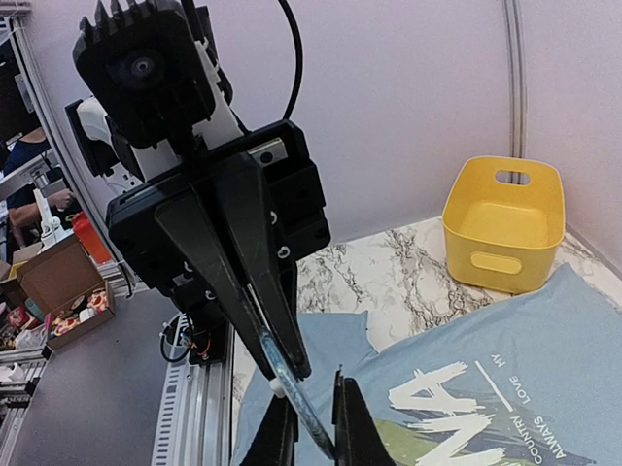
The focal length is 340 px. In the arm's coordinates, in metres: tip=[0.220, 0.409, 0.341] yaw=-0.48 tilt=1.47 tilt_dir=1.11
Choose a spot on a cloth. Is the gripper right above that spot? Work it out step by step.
Cloth: pixel (512, 383)
Where the gripper would land: (306, 399)
Gap right in the picture ≈ 0.212 m
Gap up in the picture ≈ 0.138 m
Picture right, in the arm's axes = (cos(yaw), sin(yaw)) = (cos(-0.48), sin(-0.48)) = (0.887, -0.462)
Picture up, in the arm's axes = (-sin(yaw), cos(yaw)) = (0.462, 0.887)
Move = gap right × picture right + gap up × picture up = 0.212 × (0.887, -0.462) + 0.138 × (0.462, 0.887) = (0.252, 0.024) m
New position = tip + move = (0.220, 0.409) + (0.252, 0.024) = (0.472, 0.433) m
Distance to move = √(0.252² + 0.024²) = 0.253 m
Lined up (within 0.02 m)? 0.253 ≥ 0.02, so no
